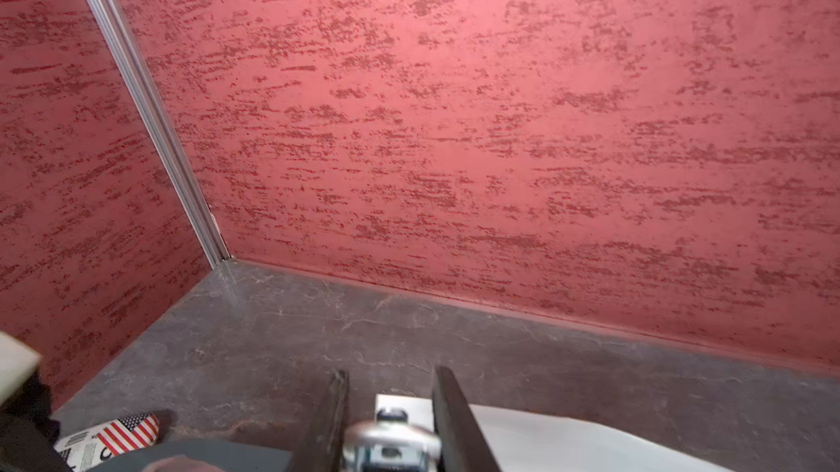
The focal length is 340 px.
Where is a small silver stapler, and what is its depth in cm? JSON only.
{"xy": [390, 447], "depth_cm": 6.9}
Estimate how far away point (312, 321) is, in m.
0.597
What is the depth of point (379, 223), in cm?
59.1
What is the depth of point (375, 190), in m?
0.559
